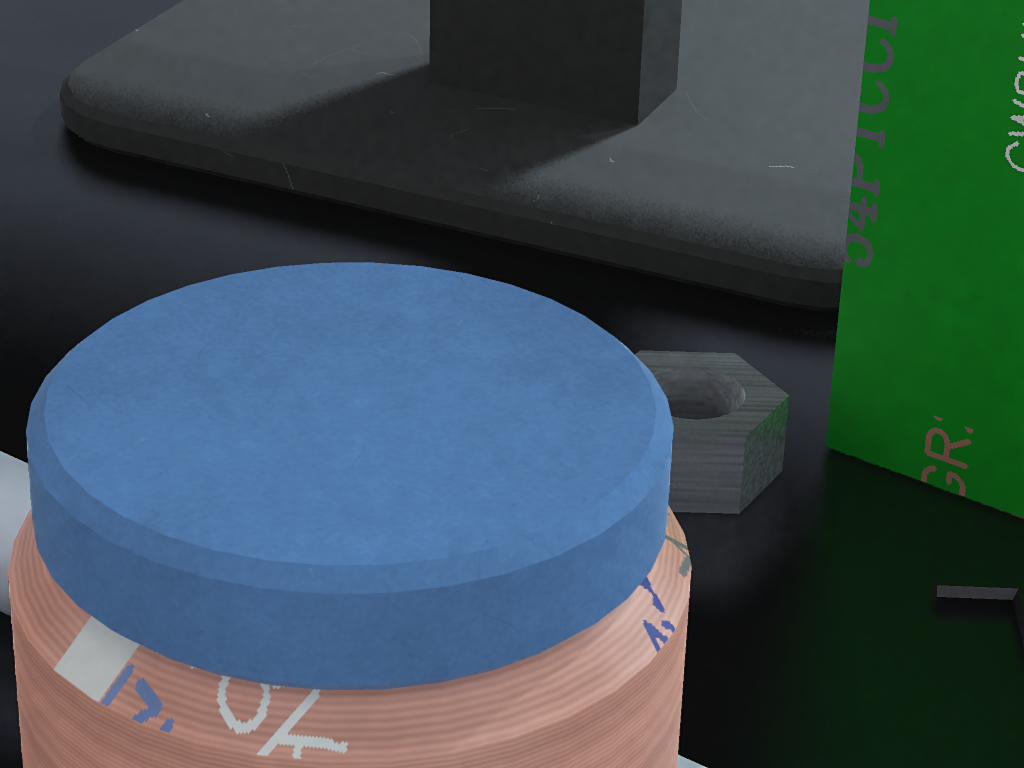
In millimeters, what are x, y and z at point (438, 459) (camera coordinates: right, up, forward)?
(-8, -8, 278)

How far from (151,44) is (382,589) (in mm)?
424

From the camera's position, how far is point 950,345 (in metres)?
0.491

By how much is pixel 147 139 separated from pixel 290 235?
0.051 m

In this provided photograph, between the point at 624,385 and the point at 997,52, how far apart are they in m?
0.192

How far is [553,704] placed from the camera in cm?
27.3

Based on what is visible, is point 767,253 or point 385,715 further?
point 767,253

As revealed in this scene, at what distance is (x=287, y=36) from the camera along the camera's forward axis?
26.41 inches

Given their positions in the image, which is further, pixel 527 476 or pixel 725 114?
pixel 725 114

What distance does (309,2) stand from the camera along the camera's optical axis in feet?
2.269

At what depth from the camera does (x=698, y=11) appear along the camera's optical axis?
69.4cm

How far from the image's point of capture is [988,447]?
0.495 meters

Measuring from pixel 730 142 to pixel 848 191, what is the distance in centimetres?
3.6

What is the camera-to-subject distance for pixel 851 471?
1.677 ft

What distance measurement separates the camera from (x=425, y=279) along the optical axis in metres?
0.314

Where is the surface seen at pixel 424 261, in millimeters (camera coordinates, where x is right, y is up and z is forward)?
(-19, 27, 585)
